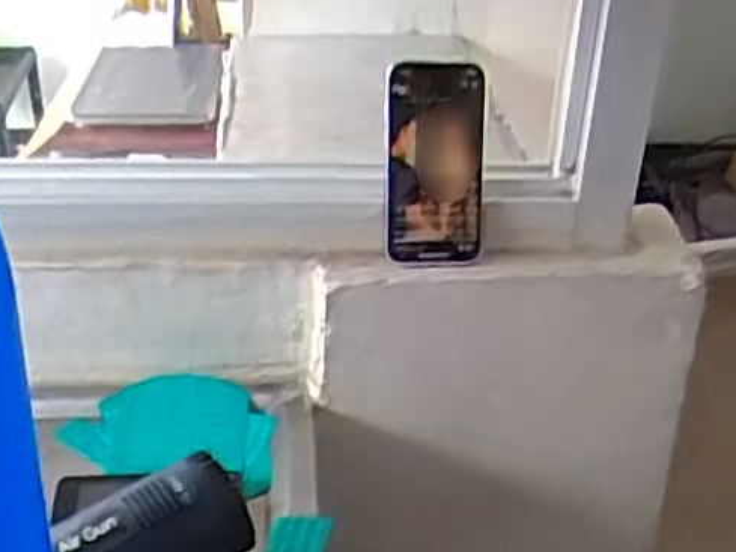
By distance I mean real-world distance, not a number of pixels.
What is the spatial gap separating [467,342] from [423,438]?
9.4 centimetres

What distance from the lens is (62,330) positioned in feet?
2.55

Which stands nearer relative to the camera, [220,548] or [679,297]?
[220,548]

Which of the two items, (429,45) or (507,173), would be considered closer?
(507,173)

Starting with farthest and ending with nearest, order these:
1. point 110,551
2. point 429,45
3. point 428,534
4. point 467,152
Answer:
point 429,45
point 428,534
point 467,152
point 110,551

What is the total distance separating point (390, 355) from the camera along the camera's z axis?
30.51 inches

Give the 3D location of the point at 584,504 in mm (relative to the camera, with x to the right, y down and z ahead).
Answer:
(181, 191, 862)

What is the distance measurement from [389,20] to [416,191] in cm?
71.1

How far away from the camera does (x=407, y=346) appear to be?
773 mm

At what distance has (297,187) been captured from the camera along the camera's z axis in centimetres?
75.6

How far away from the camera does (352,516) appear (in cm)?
84.8

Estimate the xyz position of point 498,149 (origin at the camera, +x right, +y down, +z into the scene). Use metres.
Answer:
(0.148, -0.143, 1.177)

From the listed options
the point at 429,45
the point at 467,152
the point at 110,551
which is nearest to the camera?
the point at 110,551

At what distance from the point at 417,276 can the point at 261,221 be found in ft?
0.39

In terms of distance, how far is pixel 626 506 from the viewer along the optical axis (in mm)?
865

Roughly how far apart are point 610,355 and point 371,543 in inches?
10.04

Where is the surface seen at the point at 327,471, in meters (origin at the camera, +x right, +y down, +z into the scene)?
(-0.032, 0.155, 0.823)

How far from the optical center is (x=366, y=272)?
29.59 inches

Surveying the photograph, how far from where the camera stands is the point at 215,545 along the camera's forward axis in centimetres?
60.2

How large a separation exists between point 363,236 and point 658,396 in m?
0.27

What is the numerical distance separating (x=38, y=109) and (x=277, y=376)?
6.370ft

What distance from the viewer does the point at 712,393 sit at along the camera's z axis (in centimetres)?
106.8

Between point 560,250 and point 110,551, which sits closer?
point 110,551
